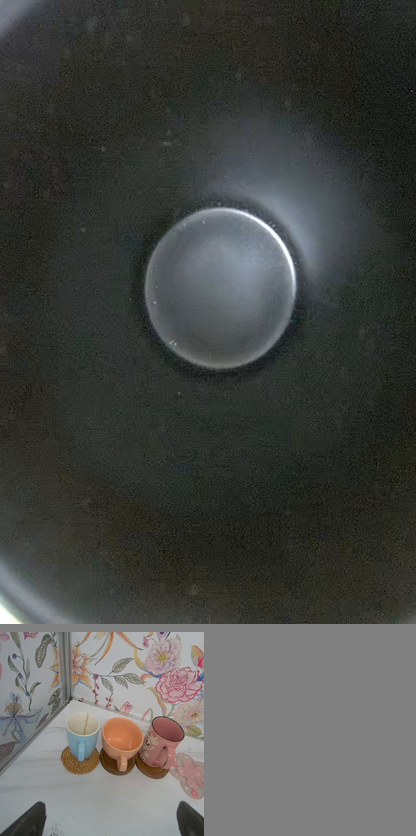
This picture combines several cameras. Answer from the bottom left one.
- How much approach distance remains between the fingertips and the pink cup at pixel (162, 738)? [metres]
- Around 0.223 metres.
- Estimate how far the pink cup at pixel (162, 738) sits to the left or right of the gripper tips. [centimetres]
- Right: 12.8 centimetres.
